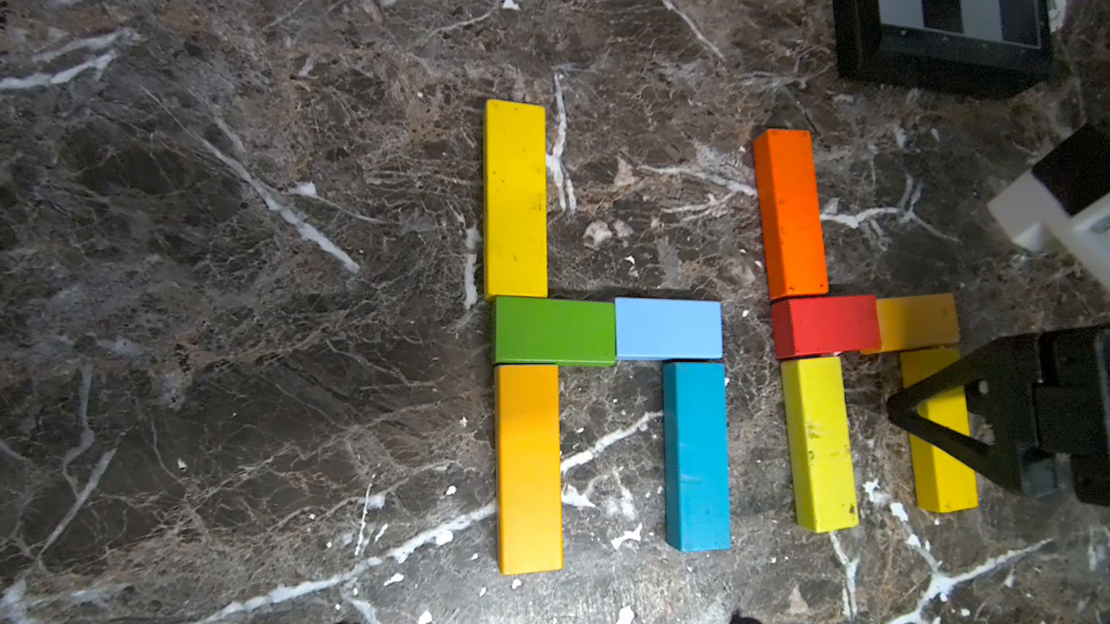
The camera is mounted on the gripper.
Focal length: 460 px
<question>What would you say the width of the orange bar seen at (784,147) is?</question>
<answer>3.3 cm</answer>
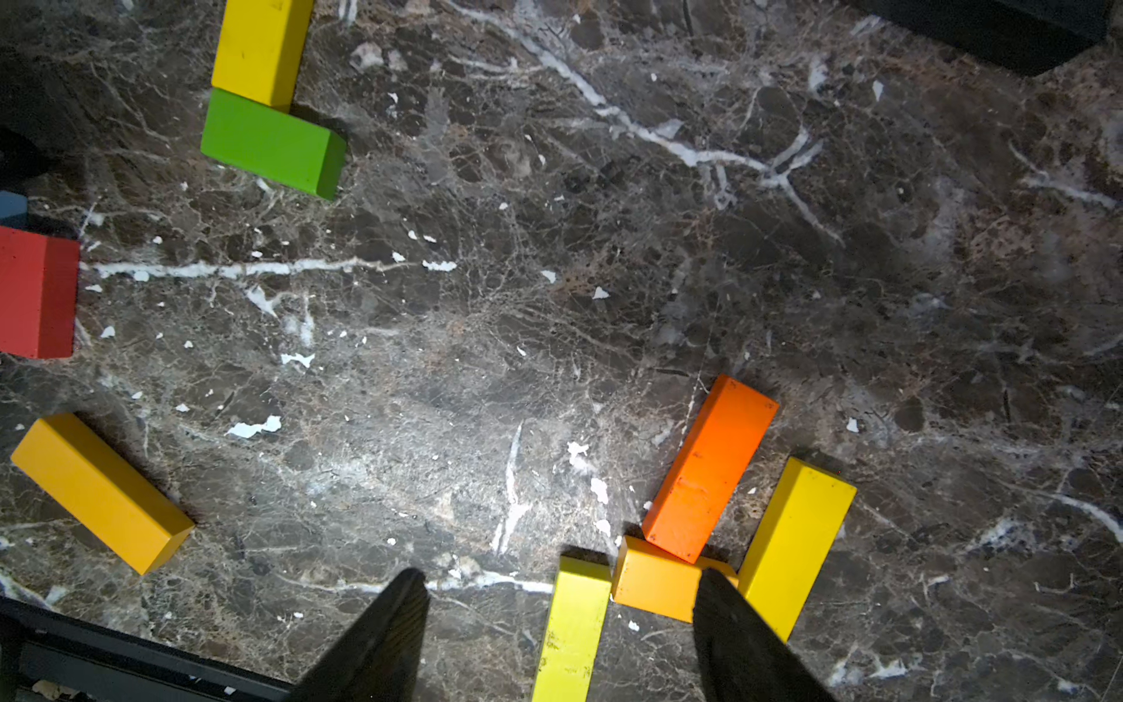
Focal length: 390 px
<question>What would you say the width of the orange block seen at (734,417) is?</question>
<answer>3.2 cm</answer>
